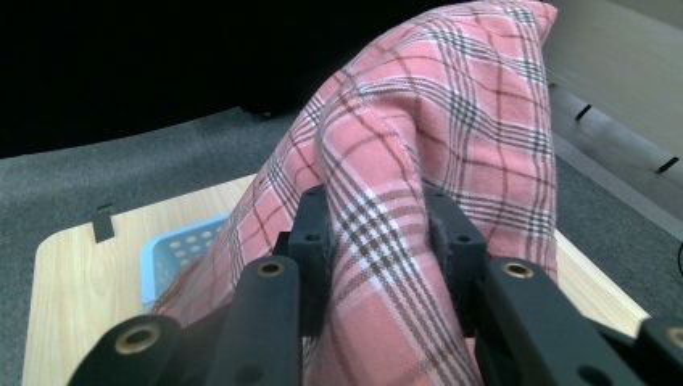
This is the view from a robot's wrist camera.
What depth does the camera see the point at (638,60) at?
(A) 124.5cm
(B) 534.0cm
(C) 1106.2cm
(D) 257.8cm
A
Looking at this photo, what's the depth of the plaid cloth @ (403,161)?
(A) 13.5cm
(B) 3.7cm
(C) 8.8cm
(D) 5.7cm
C
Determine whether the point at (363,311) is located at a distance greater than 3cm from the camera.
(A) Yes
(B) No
A
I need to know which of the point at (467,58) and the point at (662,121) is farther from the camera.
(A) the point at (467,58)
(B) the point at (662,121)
B
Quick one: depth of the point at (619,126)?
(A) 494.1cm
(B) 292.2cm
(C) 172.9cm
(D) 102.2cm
C
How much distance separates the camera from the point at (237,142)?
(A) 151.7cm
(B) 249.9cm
A
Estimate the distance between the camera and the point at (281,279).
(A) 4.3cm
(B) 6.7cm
B
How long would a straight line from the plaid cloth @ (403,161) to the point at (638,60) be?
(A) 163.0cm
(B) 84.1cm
A
